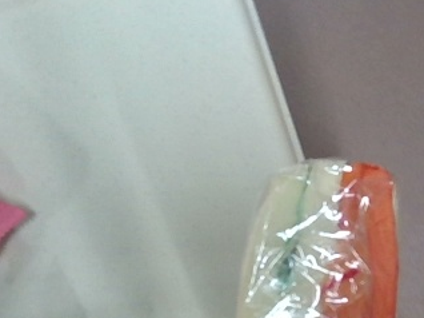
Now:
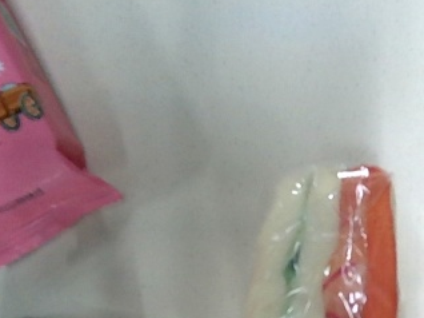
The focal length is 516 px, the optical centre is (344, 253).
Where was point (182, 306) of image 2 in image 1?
[108, 287]
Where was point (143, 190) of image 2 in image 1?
[46, 205]
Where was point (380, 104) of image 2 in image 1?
[209, 70]
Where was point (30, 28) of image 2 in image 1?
out of view
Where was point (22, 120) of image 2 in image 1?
out of view
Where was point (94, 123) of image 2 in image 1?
out of view
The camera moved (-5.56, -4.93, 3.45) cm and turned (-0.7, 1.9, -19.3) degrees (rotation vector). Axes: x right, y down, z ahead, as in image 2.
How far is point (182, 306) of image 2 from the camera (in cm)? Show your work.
Same point in image 1: (108, 287)
Lens distortion: small
Without the rotation = (108, 287) rotated by (0.7, -1.9, 19.3) degrees = (90, 197)
Disparity in y = 197 - 306 = -109 px
Pixels from centre = 197 - 253 = -56 px
Depth = (focal length * move down - pixels from centre * move ahead) / disparity = (516 * (-4.93) - (-56) * 3.45) / (-109) = (-2543.88 - (-193.2)) / (-109) = -2350.68 / (-109) = 21.6 cm
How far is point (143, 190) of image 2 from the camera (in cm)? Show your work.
Same point in image 1: (46, 205)
Lens distortion: small
Without the rotation = (46, 205) rotated by (0.7, -1.9, 19.3) degrees = (57, 97)
Disparity in y = 97 - 190 = -93 px
Pixels from centre = 97 - 253 = -156 px
Depth = (focal length * move down - pixels from centre * move ahead) / disparity = (516 * (-4.93) - (-156) * 3.45) / (-93) = (-2543.88 - (-538.2)) / (-93) = -2005.68 / (-93) = 21.6 cm
